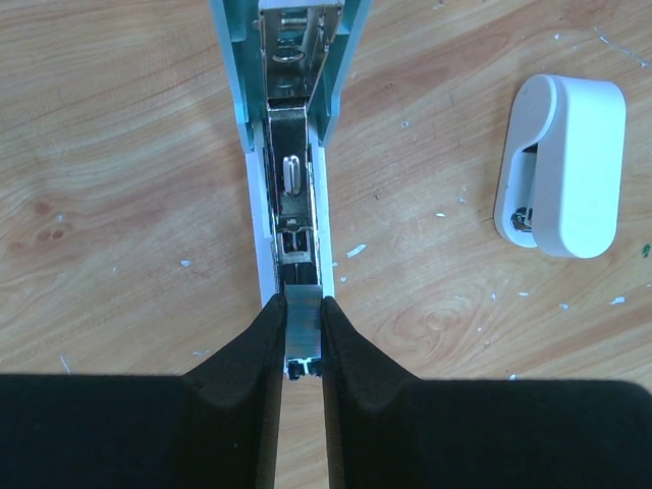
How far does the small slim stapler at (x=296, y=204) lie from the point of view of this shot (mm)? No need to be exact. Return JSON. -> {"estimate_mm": 142}
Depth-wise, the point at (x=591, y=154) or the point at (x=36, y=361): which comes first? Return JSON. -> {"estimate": "point at (x=591, y=154)"}
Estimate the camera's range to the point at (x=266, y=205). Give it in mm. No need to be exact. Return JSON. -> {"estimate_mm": 149}
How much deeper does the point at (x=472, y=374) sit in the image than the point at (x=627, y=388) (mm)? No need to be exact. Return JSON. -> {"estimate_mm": 170}
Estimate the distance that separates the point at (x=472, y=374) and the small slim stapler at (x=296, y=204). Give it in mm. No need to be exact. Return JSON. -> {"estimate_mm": 123}
